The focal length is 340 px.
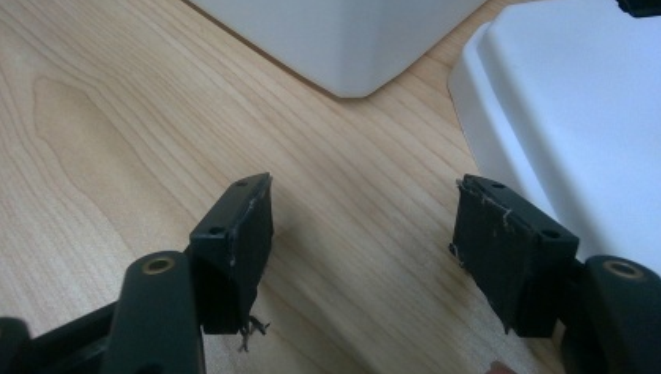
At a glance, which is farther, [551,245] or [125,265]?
[125,265]

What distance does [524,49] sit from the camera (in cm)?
11.0

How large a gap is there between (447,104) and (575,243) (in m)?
0.085

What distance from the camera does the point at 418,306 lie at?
0.322 ft

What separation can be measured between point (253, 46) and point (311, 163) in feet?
0.226

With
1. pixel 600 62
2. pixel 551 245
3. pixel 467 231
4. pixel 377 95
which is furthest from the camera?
pixel 377 95

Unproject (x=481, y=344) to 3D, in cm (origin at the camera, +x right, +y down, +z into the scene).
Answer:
(4.1, 4.3, 9.3)

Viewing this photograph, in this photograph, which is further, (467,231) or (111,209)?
(111,209)

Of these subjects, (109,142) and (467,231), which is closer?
(467,231)

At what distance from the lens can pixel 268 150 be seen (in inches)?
4.94

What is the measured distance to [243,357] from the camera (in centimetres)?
9.2

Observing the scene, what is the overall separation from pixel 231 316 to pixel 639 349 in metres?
0.066

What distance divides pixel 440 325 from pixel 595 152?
63 mm

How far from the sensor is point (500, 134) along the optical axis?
0.352ft

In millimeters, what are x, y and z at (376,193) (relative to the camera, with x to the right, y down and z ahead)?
(16, 2, 116)

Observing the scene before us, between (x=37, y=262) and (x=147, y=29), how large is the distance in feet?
0.366

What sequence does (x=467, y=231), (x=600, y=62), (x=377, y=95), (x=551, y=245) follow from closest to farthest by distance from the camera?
(x=551, y=245)
(x=467, y=231)
(x=600, y=62)
(x=377, y=95)

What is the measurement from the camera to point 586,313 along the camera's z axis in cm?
6.1

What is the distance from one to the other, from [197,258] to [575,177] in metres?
0.093

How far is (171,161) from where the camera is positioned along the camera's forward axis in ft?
0.403

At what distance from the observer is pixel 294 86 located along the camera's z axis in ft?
0.464

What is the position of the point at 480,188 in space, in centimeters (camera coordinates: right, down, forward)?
(3.7, 0.0, 8.3)

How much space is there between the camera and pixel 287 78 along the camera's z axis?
14.3 cm
